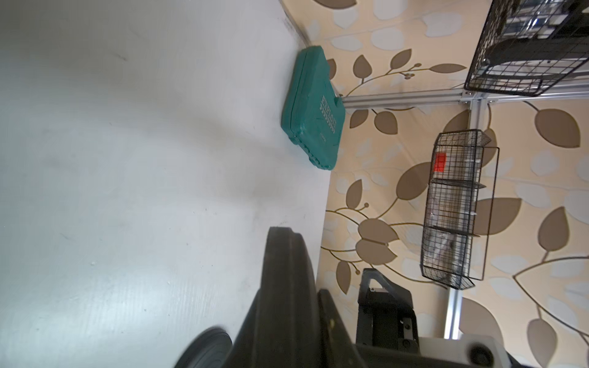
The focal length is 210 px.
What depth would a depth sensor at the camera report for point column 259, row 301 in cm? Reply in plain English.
Depth: 6.4 cm.

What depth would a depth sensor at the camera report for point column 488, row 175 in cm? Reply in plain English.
Depth: 59.1 cm.

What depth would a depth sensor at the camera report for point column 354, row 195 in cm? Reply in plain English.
Depth: 78.2 cm.

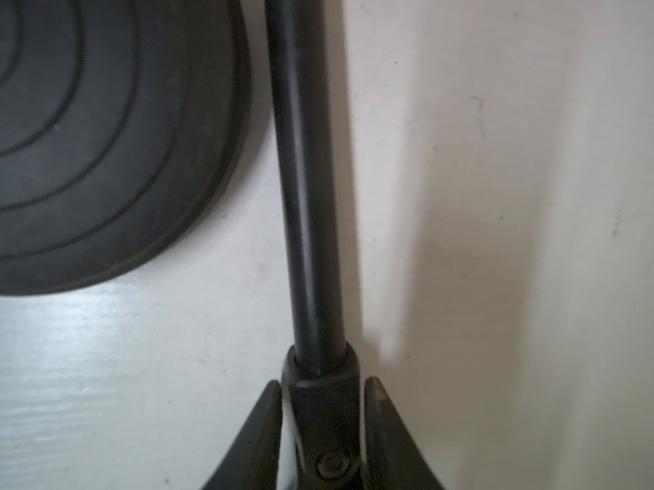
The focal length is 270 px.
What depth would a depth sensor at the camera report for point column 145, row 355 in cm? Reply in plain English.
Depth: 8.8 cm.

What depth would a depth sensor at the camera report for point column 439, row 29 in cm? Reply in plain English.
Depth: 8.8 cm.

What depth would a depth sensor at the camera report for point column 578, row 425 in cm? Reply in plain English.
Depth: 14.6 cm.

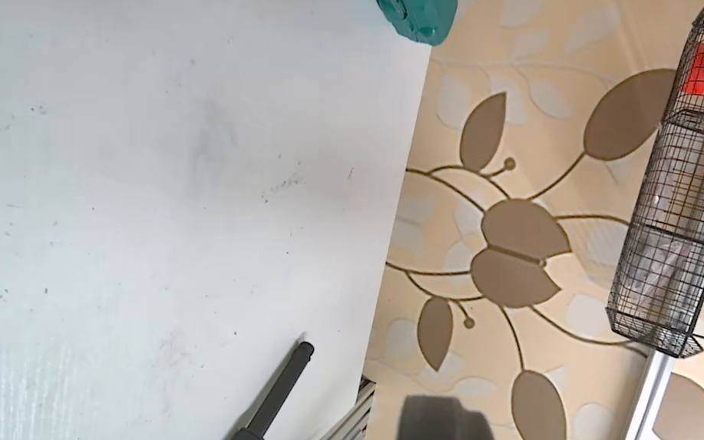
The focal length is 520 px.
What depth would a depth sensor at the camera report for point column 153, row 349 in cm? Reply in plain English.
Depth: 34.0 cm.

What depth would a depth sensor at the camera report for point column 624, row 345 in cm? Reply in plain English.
Depth: 66.6 cm.

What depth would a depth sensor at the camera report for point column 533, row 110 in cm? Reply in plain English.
Depth: 70.8 cm.

